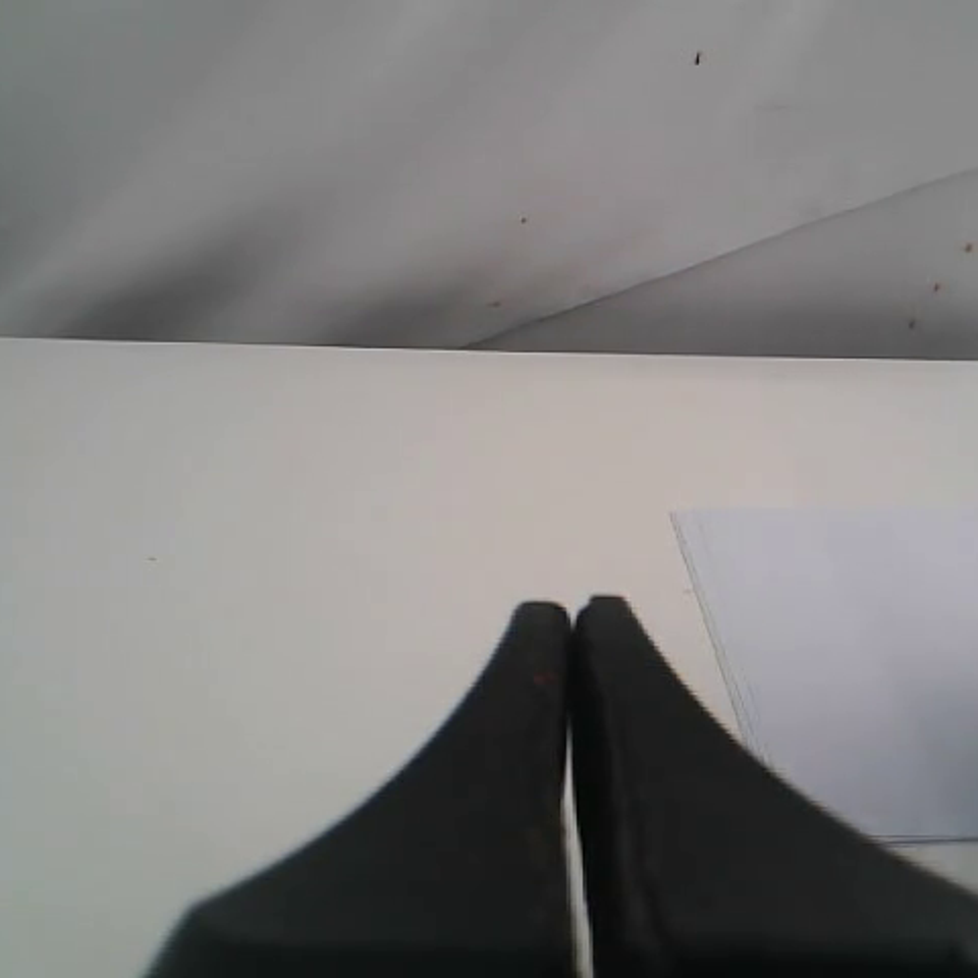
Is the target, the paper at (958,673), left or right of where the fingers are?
I'm going with right.
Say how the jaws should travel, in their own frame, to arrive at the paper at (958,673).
You'd move 17.0 cm right, 17.6 cm down and 27.5 cm forward.
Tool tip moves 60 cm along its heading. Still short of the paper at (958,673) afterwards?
No
